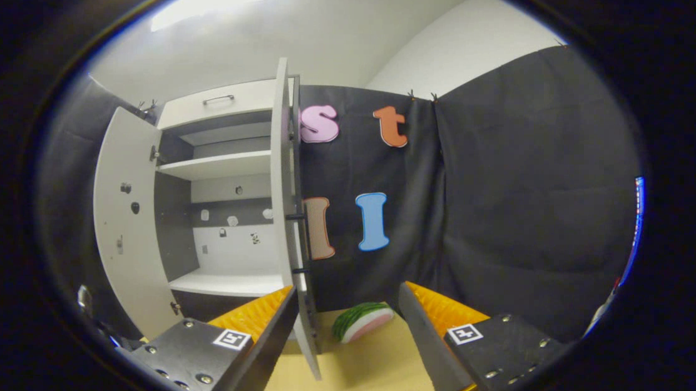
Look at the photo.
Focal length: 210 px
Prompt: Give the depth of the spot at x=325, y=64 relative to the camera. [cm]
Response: 191 cm.

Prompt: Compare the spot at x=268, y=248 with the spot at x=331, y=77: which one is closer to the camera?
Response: The spot at x=268, y=248.

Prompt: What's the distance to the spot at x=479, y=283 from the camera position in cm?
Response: 74 cm.

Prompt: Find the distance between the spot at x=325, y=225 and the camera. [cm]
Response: 88 cm.

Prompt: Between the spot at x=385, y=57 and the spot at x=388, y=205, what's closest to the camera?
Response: The spot at x=388, y=205.

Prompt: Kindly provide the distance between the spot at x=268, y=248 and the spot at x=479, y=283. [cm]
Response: 100 cm.

